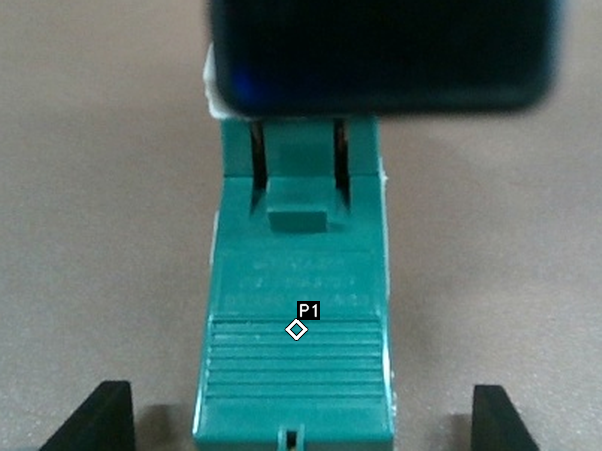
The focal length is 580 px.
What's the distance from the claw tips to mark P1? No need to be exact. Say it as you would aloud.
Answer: Five centimetres.
